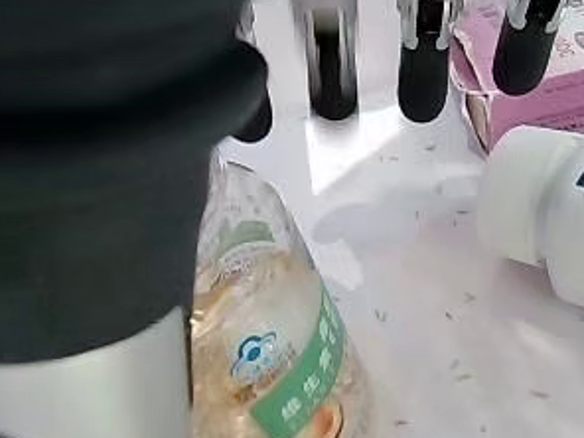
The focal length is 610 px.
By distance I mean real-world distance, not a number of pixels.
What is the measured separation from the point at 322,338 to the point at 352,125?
12.9cm

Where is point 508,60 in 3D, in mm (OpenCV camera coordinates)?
(52, -38, 142)

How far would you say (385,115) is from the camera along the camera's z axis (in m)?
0.23

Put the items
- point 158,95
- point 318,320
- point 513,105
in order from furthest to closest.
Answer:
point 513,105 → point 318,320 → point 158,95

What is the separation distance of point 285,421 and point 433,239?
0.274 feet

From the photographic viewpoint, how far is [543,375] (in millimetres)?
137

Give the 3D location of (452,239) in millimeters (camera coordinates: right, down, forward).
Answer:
(49, 6, 179)

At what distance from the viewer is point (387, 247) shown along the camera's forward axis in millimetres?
185

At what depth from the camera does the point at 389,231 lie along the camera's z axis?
0.19 metres

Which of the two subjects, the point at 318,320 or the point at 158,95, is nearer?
the point at 158,95

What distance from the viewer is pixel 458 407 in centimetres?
13.9

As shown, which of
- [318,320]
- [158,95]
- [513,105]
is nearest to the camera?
[158,95]

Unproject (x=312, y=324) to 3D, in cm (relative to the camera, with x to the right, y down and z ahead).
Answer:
(0.4, 2.1, 12.0)

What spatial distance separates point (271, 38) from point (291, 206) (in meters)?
0.07

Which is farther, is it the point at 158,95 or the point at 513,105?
the point at 513,105

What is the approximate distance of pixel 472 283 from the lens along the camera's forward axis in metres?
0.17

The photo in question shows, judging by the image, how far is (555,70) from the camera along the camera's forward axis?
0.19m

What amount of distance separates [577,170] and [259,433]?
9.2 centimetres

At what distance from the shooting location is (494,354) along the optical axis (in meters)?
0.15

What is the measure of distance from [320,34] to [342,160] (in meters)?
0.09

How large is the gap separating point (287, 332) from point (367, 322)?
56 mm

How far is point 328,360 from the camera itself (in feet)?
0.41
